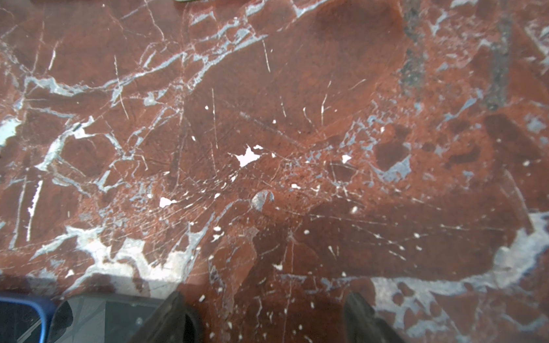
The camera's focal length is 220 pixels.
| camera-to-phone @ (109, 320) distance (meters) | 0.098 |
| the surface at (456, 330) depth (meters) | 0.100 |
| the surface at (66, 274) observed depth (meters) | 0.111 |
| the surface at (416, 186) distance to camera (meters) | 0.114 |
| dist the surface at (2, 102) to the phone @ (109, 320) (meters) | 0.153 |
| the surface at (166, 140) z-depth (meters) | 0.125 |
